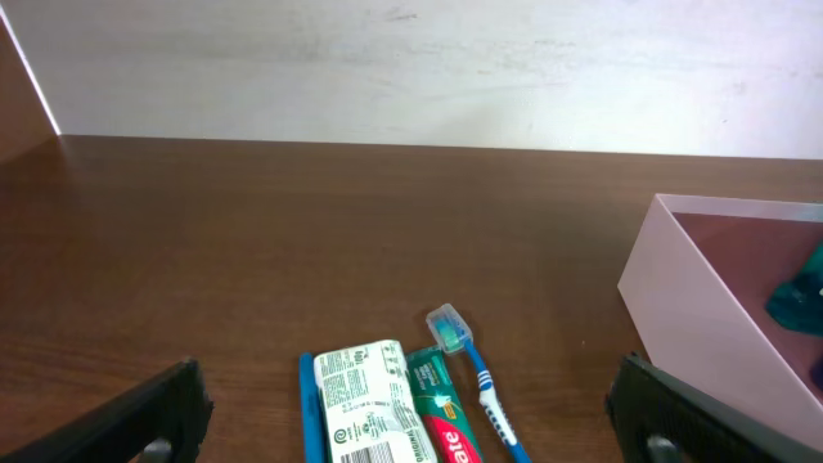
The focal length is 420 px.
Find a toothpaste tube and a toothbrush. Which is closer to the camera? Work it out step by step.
Toothpaste tube: at (376, 430), depth ~ 22.0 cm
Toothbrush: at (446, 326), depth ~ 30.4 cm
Comparison: 22.0 < 30.4
Closer: toothpaste tube
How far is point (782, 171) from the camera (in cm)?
56.9
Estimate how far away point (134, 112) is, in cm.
59.6
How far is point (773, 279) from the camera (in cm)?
33.9
